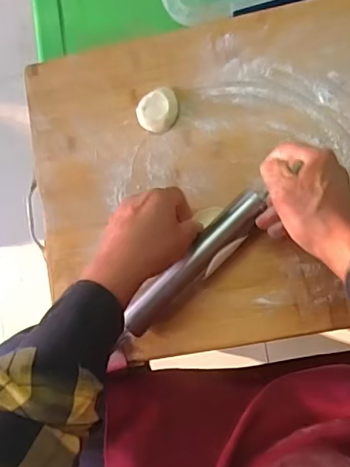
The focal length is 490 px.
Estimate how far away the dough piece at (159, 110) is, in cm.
58.8
